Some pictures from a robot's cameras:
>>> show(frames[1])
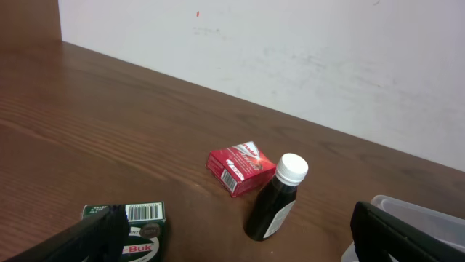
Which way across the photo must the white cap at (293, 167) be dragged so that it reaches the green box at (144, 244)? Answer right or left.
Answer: left
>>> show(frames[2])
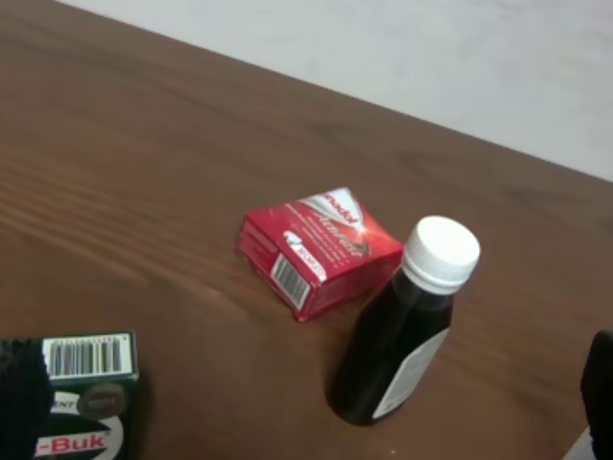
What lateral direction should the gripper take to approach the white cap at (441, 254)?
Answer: right
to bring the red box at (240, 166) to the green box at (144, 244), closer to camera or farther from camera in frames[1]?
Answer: closer
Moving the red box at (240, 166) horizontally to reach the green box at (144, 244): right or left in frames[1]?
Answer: left
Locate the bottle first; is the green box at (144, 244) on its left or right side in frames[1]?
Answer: left
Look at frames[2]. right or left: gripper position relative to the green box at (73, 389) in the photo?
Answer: right
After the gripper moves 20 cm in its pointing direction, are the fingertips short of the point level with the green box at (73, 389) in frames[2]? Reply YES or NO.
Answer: NO
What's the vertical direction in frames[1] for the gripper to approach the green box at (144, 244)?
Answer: down
